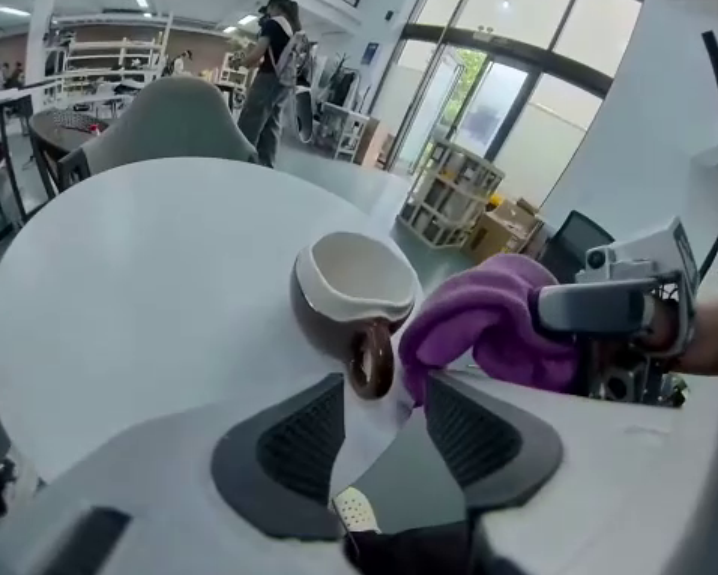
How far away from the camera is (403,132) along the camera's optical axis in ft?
11.419

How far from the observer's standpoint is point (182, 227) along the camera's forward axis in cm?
22.4

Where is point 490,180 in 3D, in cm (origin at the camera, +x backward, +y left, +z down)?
(-183.1, -126.7, -102.4)

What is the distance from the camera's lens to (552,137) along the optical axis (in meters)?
2.011

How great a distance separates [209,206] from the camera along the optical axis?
265 millimetres

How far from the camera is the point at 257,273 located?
0.221 m

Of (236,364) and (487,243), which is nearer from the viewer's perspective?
(236,364)

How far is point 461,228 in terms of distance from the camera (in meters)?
2.199

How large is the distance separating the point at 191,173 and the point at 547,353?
483 mm

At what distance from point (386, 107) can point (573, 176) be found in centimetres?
344.2

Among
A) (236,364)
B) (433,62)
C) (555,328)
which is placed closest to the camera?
(555,328)

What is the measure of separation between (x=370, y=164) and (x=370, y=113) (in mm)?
1291

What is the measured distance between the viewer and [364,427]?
0.156 m

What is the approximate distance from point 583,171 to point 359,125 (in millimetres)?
3389

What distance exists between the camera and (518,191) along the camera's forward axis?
99.84 inches

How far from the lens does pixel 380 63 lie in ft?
10.100

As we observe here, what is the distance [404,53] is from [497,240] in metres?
4.030

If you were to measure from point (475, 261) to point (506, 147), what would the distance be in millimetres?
1904

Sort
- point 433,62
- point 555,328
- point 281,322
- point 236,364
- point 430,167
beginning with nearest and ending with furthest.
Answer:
1. point 555,328
2. point 236,364
3. point 281,322
4. point 430,167
5. point 433,62

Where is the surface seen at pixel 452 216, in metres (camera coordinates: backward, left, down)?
(-1.966, -0.888, -0.665)

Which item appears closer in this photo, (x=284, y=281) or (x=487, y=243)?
(x=284, y=281)

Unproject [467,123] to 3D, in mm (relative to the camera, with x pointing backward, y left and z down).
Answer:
(-2789, -1692, -2579)

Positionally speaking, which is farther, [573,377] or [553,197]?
[553,197]
